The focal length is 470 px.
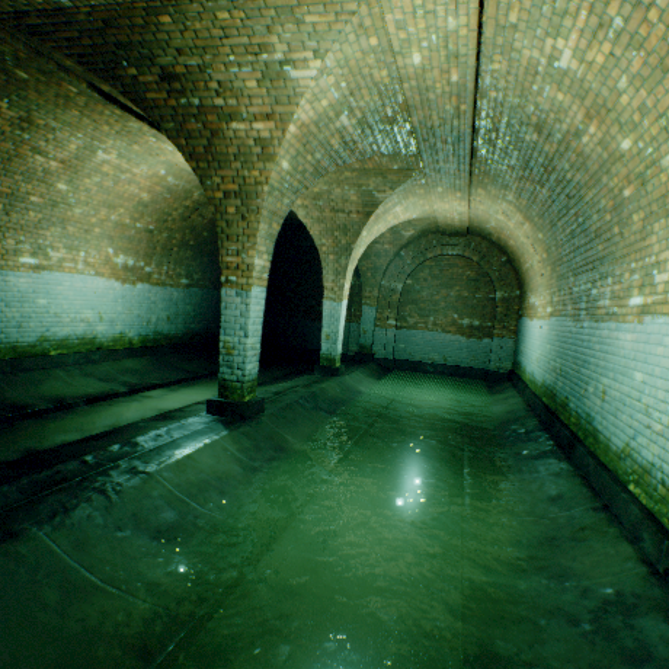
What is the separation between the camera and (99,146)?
28.5 ft

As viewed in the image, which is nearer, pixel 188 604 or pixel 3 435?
pixel 188 604

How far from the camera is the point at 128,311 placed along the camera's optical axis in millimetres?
11506

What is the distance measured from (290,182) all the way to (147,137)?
10.9 ft

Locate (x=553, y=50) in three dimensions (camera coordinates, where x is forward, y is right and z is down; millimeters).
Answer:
(4336, 1963, -2521)

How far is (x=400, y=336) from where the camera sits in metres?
16.1

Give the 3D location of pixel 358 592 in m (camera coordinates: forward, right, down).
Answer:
(3.47, 0.19, 2.02)

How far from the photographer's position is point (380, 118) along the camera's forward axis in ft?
21.3

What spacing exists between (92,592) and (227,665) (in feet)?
3.34

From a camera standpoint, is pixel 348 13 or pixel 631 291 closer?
pixel 348 13

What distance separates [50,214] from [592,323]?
9.47 meters

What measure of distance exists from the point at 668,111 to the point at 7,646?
5.56 metres

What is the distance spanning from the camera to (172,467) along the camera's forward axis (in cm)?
458

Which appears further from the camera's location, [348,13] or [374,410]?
[374,410]

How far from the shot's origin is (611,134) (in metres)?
4.59

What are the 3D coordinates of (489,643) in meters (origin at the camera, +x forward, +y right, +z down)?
(2.83, 0.99, 1.99)

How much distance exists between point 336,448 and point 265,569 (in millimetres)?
3073

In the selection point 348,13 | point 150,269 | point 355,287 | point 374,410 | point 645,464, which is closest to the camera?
point 645,464

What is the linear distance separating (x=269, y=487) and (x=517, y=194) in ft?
22.6

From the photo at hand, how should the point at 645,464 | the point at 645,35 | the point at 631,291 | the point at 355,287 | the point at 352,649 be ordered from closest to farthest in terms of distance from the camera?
the point at 352,649 < the point at 645,35 < the point at 645,464 < the point at 631,291 < the point at 355,287

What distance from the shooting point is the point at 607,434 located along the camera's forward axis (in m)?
5.09

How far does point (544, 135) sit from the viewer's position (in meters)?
5.90

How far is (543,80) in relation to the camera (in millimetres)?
4871
